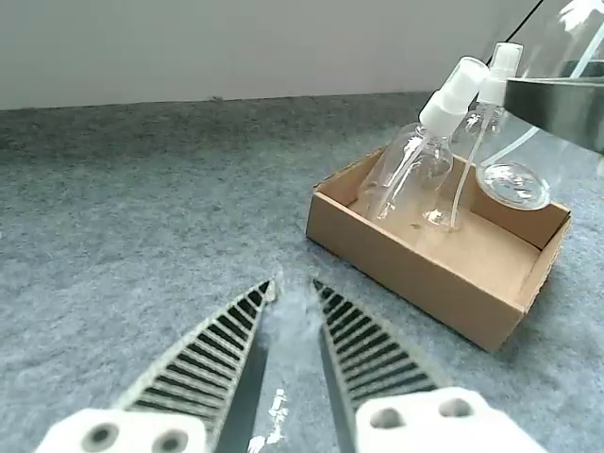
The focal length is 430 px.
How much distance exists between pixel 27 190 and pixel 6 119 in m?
0.11

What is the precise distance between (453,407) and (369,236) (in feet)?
0.67

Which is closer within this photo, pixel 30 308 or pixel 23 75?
pixel 30 308

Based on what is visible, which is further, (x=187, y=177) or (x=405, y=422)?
(x=187, y=177)

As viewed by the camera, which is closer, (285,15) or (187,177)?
(187,177)

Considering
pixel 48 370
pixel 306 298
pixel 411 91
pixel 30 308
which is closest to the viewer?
pixel 306 298

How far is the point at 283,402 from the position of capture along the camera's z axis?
219 millimetres

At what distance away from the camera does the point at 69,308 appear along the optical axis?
0.24m

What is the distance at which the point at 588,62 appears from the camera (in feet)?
0.58

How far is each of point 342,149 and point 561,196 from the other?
0.764 feet

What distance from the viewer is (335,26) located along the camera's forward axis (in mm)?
488

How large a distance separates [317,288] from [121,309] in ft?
0.54

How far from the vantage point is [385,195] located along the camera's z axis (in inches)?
12.63

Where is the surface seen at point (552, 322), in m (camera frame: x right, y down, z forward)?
(0.175, 0.067, 0.299)

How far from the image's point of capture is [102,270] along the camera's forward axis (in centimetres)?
26.6

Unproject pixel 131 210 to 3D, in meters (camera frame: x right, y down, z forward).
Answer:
(-0.124, -0.011, 0.312)

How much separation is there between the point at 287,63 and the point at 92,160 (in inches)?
9.75

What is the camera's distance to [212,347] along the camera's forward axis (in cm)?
10.2

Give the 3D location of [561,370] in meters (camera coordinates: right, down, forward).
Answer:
(0.162, 0.090, 0.267)

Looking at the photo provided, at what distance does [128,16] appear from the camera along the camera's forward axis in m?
0.39

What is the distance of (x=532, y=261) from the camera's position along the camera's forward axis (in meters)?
0.34

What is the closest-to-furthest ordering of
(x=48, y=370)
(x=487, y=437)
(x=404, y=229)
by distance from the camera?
(x=487, y=437), (x=48, y=370), (x=404, y=229)

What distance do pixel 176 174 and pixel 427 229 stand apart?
214mm
